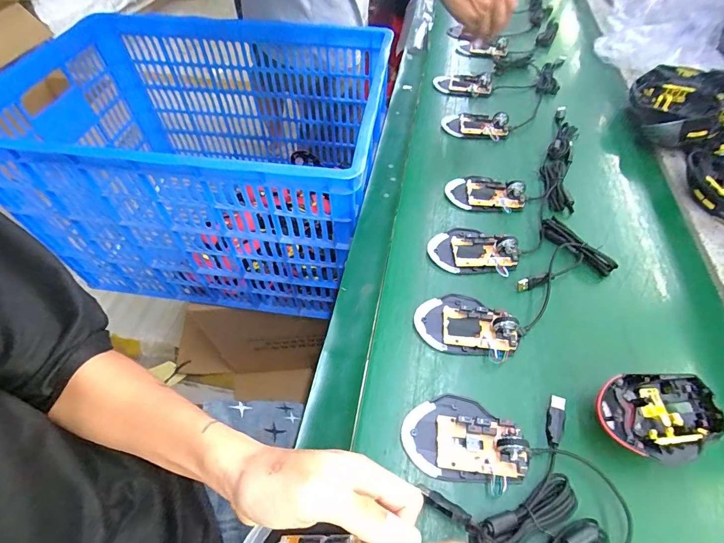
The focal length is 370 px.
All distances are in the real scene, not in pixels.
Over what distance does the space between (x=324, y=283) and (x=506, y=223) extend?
13.63 inches

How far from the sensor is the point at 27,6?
186.4 cm

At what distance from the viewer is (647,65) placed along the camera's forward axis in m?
0.74

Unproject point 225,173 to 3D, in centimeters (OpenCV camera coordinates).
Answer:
(-18.7, -13.4, 50.5)

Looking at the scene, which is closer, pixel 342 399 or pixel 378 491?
pixel 378 491

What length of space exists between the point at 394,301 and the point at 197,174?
327mm

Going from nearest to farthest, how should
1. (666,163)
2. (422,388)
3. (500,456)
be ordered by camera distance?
(500,456) < (422,388) < (666,163)

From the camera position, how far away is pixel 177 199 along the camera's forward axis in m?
0.57

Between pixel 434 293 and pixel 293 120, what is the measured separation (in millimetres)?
681

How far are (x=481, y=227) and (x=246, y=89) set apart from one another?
0.68 metres

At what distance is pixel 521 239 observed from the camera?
48.0 cm

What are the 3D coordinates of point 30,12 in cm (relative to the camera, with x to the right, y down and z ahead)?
(-168.8, -132.1, 187.7)

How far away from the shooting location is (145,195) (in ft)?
1.89

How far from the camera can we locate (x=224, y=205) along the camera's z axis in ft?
1.86

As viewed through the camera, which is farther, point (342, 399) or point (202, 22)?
point (202, 22)

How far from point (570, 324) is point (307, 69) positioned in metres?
0.74

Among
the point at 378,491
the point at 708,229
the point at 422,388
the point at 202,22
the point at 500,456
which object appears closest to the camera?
the point at 378,491

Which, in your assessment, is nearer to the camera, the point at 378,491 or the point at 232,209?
the point at 378,491

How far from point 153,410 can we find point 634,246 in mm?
568

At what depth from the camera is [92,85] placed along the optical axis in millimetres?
817

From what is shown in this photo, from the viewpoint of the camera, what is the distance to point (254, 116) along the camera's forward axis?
0.93 meters

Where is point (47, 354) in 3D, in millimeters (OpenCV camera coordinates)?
(-247, 65, 289)

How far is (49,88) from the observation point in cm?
176.0
